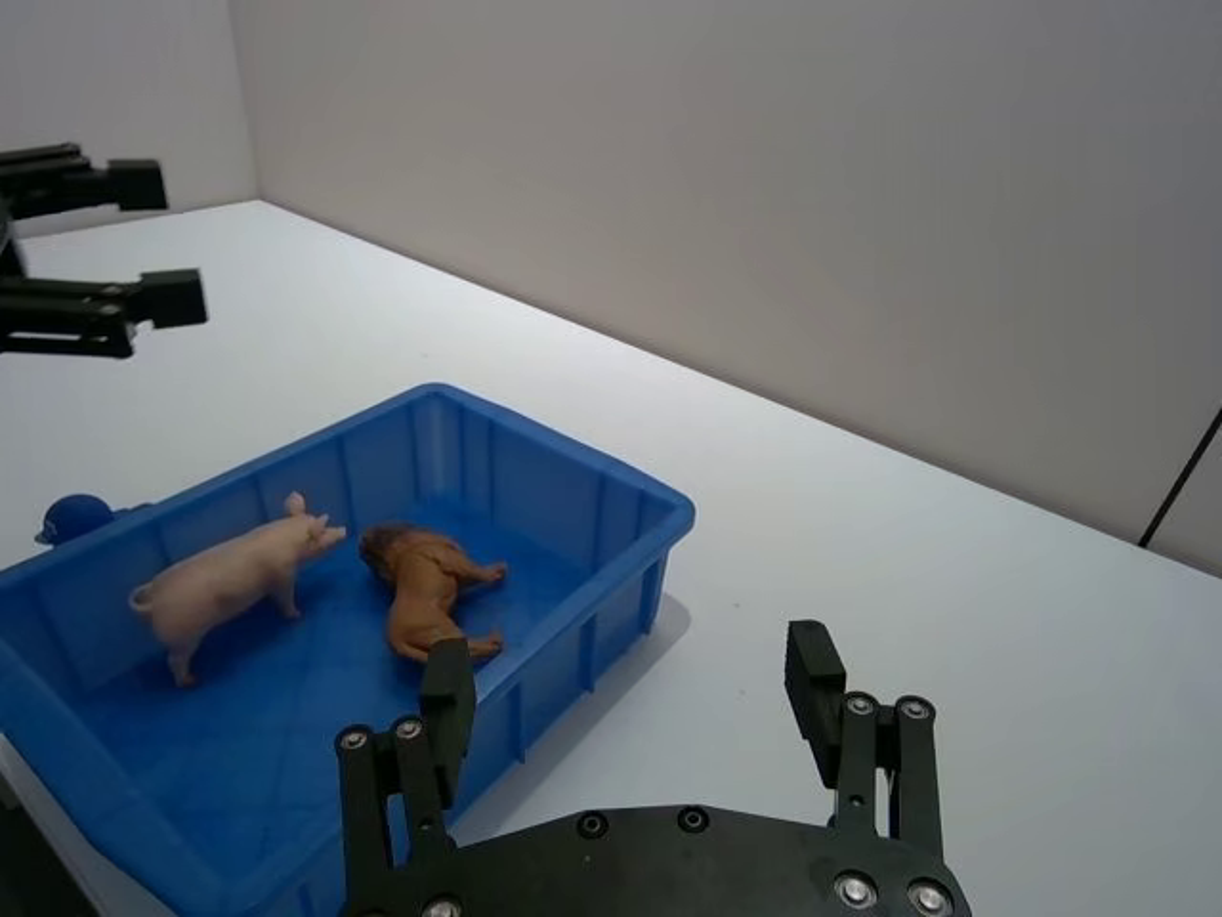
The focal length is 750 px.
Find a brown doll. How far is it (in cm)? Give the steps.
Pixel: (428, 581)
Opposite edges: (389, 644), (444, 535)
Size in the image = √((444 - 389)² + (644 - 535)²) = 122 px
True size ≈ 5.9 cm
Distance from the camera = focal length × true size / size in the image = 750 × 5.9 / 122 = 36.3 cm
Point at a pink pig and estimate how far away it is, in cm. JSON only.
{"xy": [220, 574], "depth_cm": 31.9}
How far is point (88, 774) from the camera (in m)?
0.218
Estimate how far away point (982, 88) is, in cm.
42.9
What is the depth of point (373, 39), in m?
0.705
